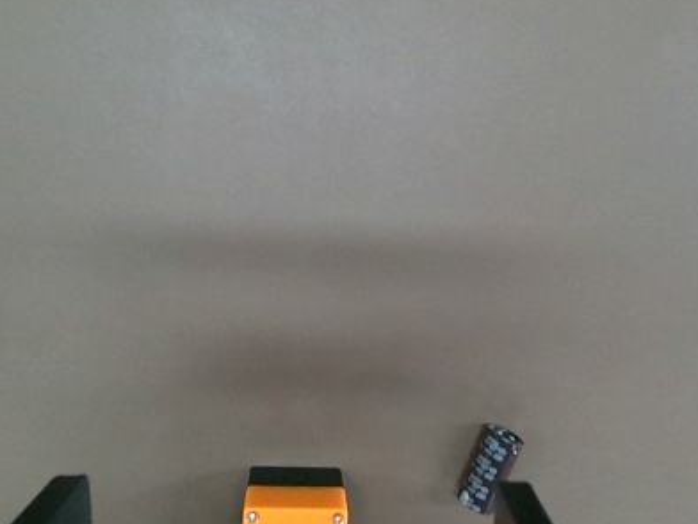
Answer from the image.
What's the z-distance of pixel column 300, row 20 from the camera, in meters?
0.475 meters
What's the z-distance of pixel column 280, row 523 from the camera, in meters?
0.474 meters
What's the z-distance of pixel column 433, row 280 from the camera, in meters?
0.516 meters
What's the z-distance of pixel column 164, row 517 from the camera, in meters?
0.535 meters
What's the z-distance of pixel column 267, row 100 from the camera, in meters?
0.483 meters
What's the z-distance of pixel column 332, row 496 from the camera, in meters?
0.496 meters
